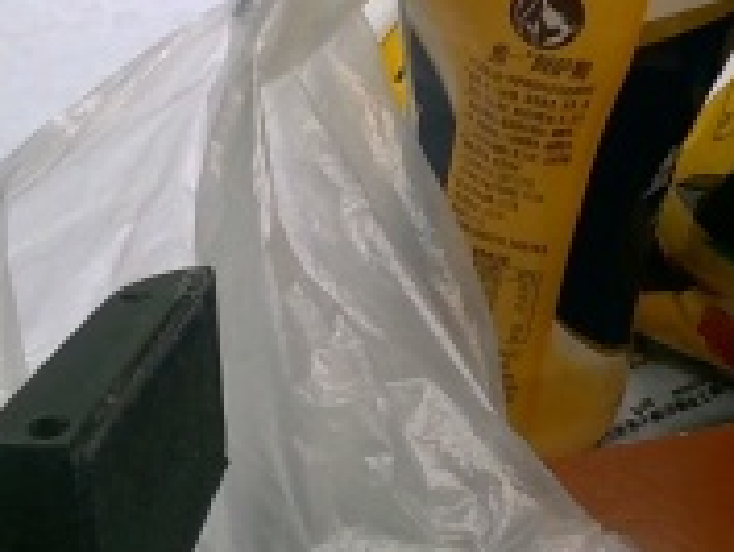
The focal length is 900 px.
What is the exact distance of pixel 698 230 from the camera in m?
0.190

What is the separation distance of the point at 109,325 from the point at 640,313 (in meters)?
0.160

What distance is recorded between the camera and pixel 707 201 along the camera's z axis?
0.612 ft

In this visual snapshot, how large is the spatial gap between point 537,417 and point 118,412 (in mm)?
128

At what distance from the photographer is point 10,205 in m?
0.254

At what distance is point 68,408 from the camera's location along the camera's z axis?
72 mm

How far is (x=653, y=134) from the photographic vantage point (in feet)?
0.474

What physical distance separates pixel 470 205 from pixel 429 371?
3.5 centimetres

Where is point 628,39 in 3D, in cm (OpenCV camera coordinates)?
(3.8, -3.4, 12.7)

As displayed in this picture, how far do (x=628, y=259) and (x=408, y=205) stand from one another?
1.82 inches

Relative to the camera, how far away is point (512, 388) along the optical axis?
0.596ft

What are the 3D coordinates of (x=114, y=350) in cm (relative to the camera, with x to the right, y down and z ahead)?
(-2.3, 0.7, 8.3)

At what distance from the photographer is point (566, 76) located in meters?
0.133

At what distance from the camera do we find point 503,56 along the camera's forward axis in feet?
0.439

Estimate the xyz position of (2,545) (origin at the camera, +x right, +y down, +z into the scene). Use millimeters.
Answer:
(-27, 20, 69)

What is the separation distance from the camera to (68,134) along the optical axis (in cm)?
26.9
